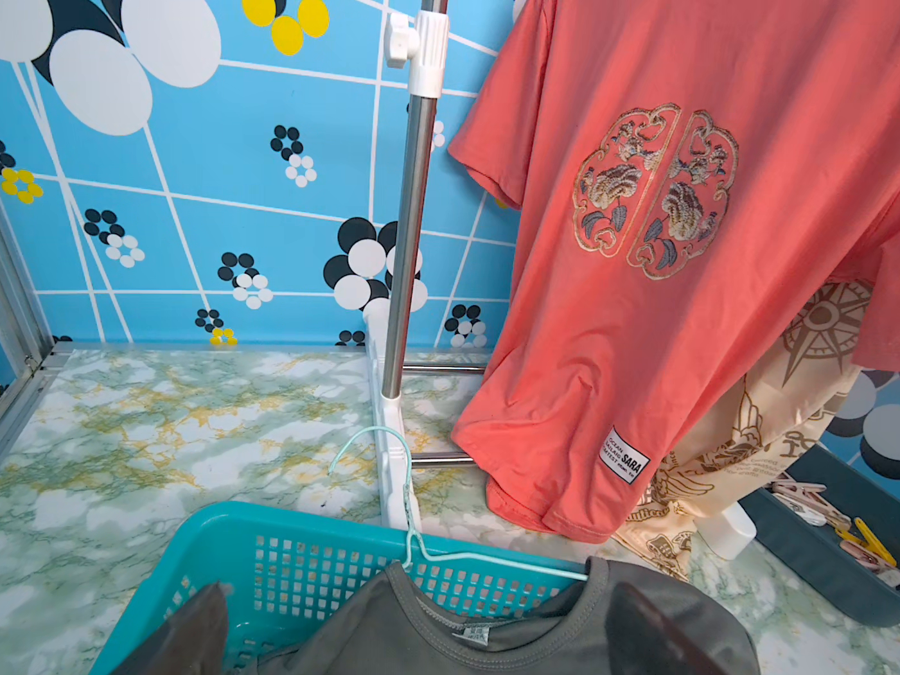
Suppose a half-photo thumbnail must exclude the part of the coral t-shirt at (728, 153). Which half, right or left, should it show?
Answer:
left
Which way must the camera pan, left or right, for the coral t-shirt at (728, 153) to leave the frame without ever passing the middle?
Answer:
left
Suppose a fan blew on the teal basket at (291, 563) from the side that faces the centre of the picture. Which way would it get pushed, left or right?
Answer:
left
